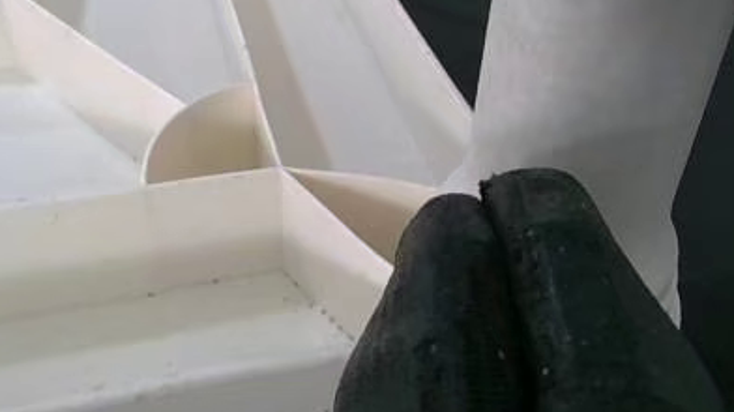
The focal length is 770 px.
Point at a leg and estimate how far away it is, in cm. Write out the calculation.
Pixel: (601, 96)
Opposite edges: (480, 81), (696, 126)
Apparent span = sqrt((696 - 480)**2 + (126 - 81)**2) = 221 px
Actual span ~ 3.2 cm
Depth = focal length * actual span / apparent span = 770 * 3.2 / 221 = 11.1 cm
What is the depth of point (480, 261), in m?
0.073
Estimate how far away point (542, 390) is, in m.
0.061
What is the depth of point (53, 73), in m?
0.227
